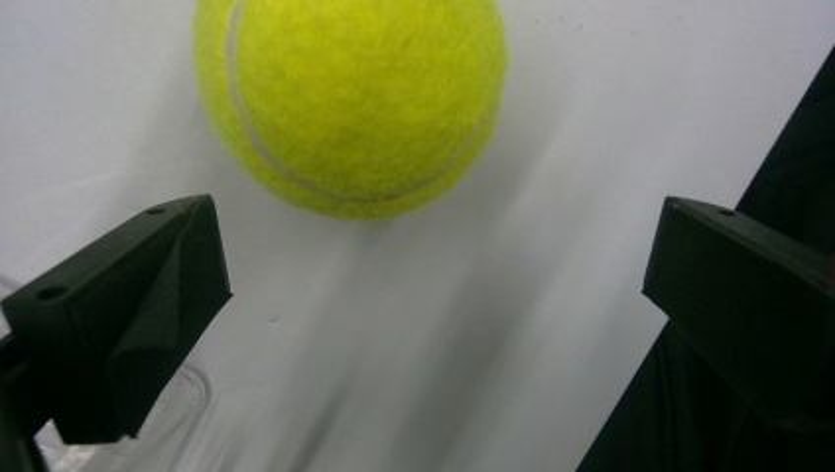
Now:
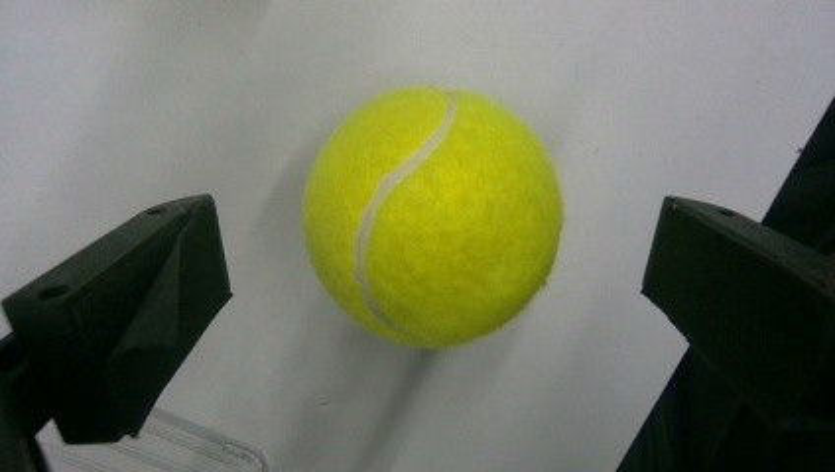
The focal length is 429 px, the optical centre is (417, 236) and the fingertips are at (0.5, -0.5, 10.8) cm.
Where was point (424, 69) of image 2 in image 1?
out of view
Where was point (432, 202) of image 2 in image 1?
[307, 13]
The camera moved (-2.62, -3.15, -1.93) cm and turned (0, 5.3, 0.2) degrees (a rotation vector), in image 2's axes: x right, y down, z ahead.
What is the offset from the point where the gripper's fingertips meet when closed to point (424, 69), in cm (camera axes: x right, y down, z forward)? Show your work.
Match in image 1: out of view, so can't triangulate
Estimated depth ~ 14.3 cm
Right of the camera = (x - centre x) * depth / focal length = (424 - 417) * 14.3 / 429 = 0.2 cm
Down from the camera = (y - centre y) * depth / focal length = (69 - 236) * 14.3 / 429 = -5.6 cm
From the fingertips = (right, down, depth) - fingertips = (0.2, -5.6, 14.3) - (0.5, -0.5, 10.8) = (-0.3, -5.1, 3.5) cm
Would the fingertips close on that exact spot? no
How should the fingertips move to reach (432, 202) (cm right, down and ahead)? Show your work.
Match in image 1: (307, 13)
Lens distortion: small
With the camera's turn undone = (307, 13) rotated by (0, -5.3, -0.2) degrees = (263, 7)
Parallax in y = 7 - 202 = -195 px
Pixels from centre = 7 - 236 = -229 px
Depth = (focal length * move down - pixels from centre * move ahead) / parallax = (429 * (-3.15) - (-229) * (-1.93)) / (-195) = (-1351.35 - 441.97) / (-195) = -1793.32 / (-195) = 9.2 cm
Right of the camera = (x - centre x) * depth / focal length = (432 - 417) * 9.2 / 429 = 0.3 cm
Down from the camera = (y - centre y) * depth / focal length = (202 - 236) * 9.2 / 429 = -0.7 cm
From the fingertips = (right, down, depth) - fingertips = (0.3, -0.7, 9.2) - (0.5, -0.5, 10.8) = (-0.2, -0.2, -1.6) cm
Would the fingertips close on that exact spot? yes
